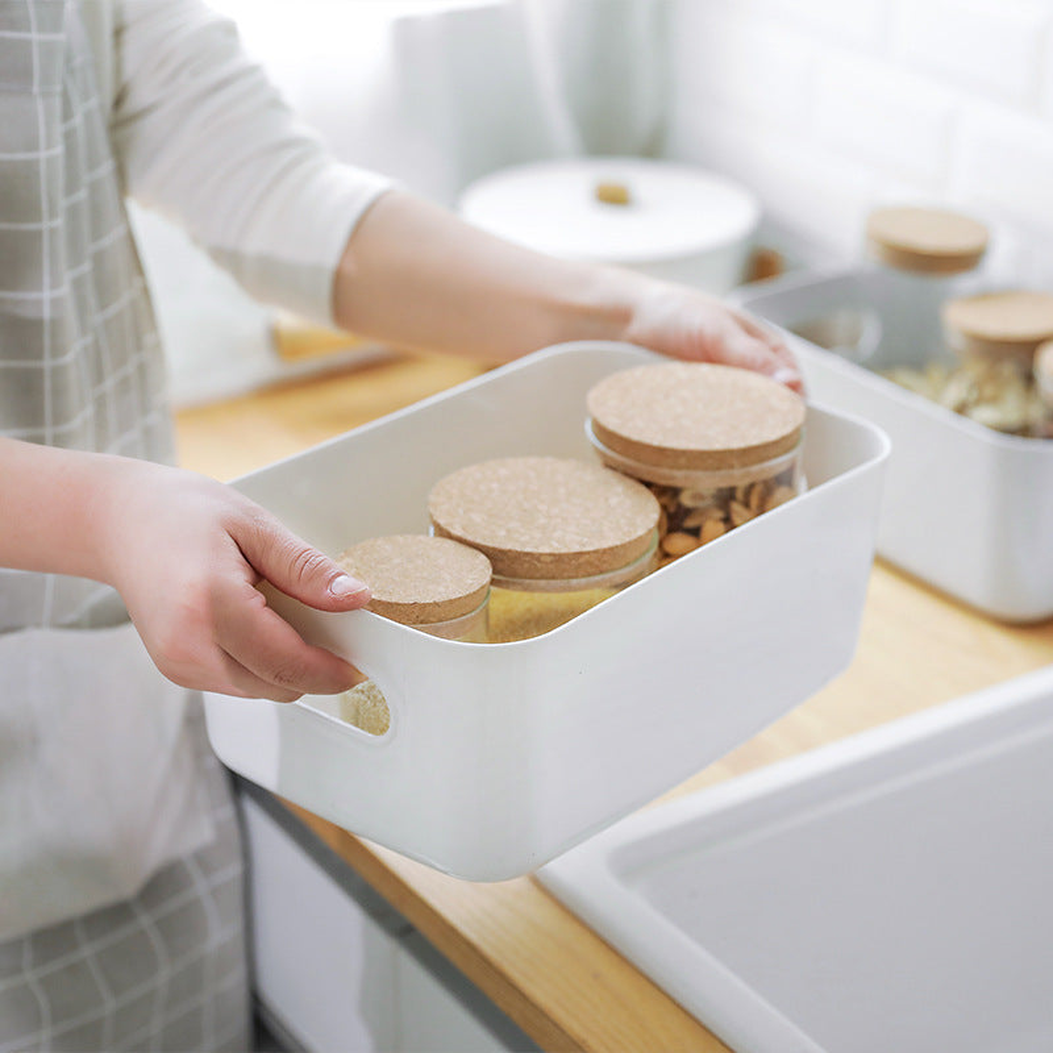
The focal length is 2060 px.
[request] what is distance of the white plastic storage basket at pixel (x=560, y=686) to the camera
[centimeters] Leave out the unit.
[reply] 80.5
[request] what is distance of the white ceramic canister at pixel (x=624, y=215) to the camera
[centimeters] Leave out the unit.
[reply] 148.5
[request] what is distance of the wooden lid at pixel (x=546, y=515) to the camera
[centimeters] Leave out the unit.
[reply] 88.6
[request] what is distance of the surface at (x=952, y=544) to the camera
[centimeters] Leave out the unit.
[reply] 120.6
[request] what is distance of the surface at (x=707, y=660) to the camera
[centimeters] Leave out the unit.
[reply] 87.8
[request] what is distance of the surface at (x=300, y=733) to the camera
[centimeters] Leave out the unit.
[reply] 85.5
